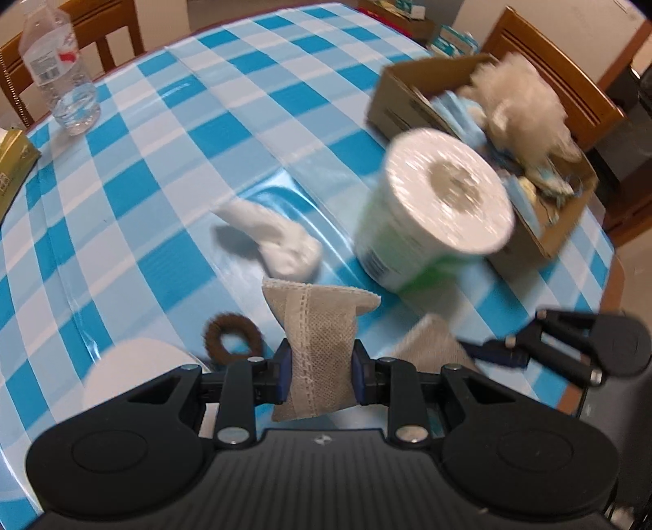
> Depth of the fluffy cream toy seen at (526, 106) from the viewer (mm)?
248mm.
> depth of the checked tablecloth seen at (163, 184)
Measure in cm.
27.0cm.
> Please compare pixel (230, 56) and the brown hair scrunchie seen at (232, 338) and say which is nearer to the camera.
The brown hair scrunchie seen at (232, 338).
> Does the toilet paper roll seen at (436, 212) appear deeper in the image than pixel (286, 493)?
Yes.
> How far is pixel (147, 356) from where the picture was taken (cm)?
15.3cm.
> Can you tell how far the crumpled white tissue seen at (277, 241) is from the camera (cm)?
23.9cm.
